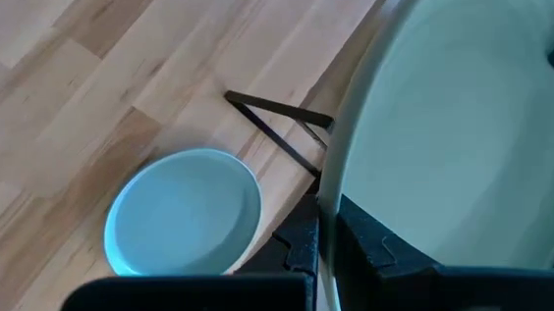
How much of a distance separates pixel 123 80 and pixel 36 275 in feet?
0.697

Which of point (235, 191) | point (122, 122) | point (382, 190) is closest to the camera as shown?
point (382, 190)

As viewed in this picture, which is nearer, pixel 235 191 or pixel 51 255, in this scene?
pixel 51 255

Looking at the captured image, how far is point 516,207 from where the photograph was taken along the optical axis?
0.184 meters

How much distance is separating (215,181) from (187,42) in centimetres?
16.7

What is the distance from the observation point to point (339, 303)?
0.088 meters

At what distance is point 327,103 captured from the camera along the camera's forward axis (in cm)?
47.0

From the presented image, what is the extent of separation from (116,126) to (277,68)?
0.648ft

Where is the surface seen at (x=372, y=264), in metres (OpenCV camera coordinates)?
(0.019, 0.021, 0.062)

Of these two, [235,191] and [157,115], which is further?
[235,191]

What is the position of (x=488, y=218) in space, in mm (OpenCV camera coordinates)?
(124, 37, 180)

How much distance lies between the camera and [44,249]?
32.5 centimetres

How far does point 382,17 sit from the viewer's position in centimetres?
48.0

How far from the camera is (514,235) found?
0.183m

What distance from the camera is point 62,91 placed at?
11.55 inches

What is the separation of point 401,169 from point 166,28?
0.924ft

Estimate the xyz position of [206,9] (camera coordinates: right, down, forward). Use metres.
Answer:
(-0.074, -0.154, 0.338)

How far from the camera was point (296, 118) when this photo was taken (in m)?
0.263

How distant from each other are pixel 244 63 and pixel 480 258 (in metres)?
0.306

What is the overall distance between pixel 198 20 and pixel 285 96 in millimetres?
143

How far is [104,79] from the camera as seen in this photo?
0.308 meters

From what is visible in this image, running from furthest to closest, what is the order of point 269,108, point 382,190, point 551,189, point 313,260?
point 269,108, point 551,189, point 382,190, point 313,260
